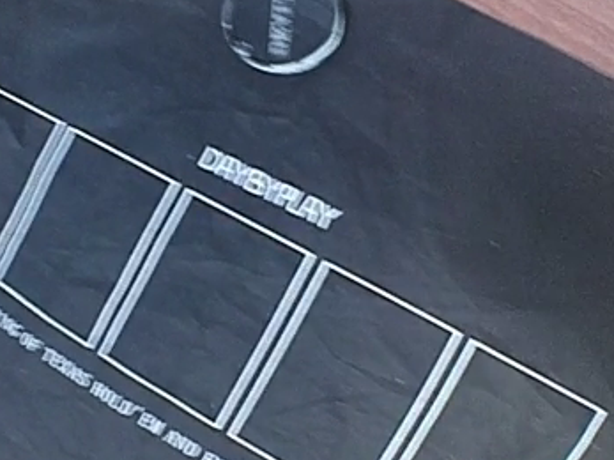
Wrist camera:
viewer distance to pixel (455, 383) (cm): 26.5
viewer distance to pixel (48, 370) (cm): 29.0
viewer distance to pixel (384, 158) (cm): 28.3
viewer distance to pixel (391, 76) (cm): 28.8
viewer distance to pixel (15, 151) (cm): 30.6
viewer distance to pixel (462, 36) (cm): 28.7
